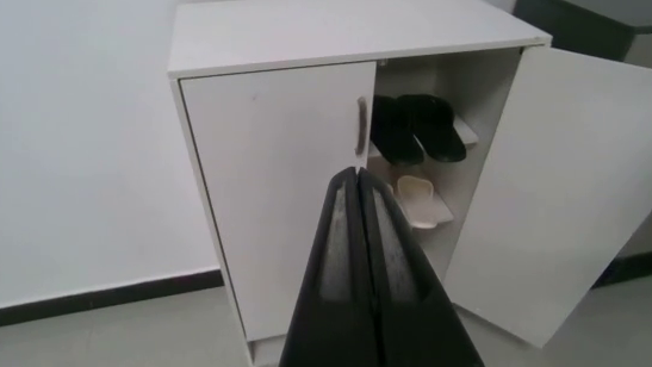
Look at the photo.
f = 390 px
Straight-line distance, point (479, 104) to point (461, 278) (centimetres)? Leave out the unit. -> 44.9
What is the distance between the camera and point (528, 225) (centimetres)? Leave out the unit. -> 80.3
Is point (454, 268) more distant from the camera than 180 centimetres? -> No
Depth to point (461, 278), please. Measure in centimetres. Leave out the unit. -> 99.4
